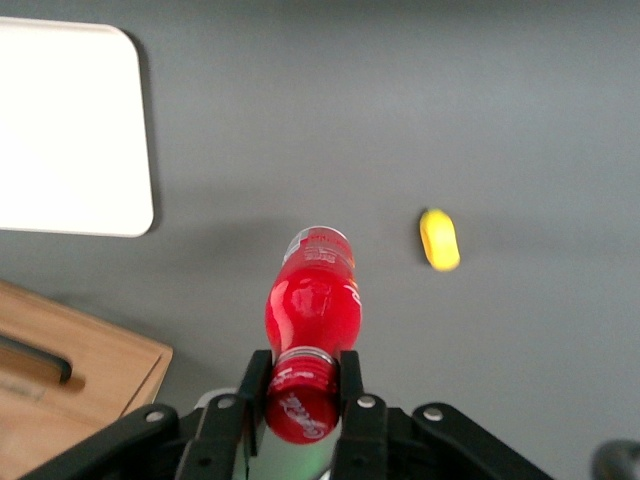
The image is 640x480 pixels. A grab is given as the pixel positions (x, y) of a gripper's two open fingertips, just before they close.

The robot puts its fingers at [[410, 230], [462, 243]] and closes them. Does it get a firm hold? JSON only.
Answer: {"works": true}

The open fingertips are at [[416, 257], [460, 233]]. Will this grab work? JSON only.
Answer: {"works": true}

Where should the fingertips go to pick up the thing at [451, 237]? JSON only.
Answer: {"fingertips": [[414, 242], [457, 232]]}

